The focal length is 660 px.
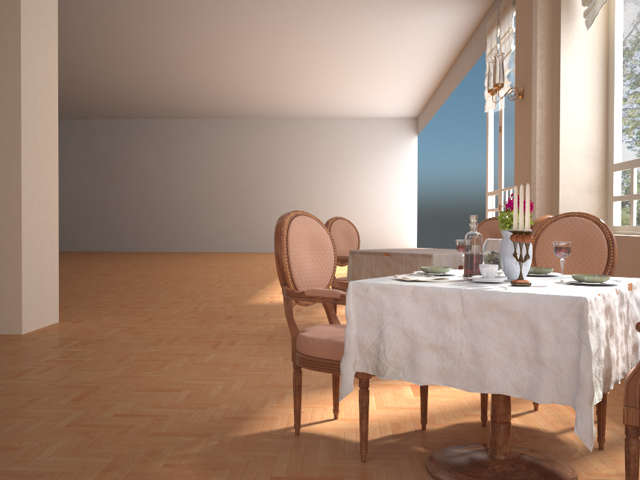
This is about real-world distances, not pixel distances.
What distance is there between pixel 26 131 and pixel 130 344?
6.29 feet

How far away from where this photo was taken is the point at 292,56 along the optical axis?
1236 centimetres

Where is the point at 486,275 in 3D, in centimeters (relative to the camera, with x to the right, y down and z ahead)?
(55, 12, 220)

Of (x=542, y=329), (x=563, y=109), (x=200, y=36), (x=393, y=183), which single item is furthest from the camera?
(x=393, y=183)

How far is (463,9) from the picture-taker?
9.64 meters

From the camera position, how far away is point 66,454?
250 cm

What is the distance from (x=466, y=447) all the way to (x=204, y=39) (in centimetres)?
997

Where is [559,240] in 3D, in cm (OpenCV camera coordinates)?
(111, 0, 308)

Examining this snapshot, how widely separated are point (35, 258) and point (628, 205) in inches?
179

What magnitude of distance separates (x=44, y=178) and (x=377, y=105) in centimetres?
1298

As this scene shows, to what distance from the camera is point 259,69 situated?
13444mm

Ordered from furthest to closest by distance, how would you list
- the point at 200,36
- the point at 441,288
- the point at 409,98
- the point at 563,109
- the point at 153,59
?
the point at 409,98, the point at 153,59, the point at 200,36, the point at 563,109, the point at 441,288

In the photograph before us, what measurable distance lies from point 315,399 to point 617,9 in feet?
11.9

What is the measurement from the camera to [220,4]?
9.44 metres

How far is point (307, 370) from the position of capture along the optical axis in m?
3.94

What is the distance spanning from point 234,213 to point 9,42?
14.7m

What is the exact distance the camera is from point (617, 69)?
15.8ft

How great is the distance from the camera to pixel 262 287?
9.08m

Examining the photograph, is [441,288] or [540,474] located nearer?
[441,288]

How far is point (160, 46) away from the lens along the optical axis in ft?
38.3

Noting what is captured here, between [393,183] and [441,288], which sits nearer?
[441,288]

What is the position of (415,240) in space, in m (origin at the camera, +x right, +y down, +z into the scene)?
(2.81, 0.00, 19.58)

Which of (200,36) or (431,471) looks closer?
(431,471)
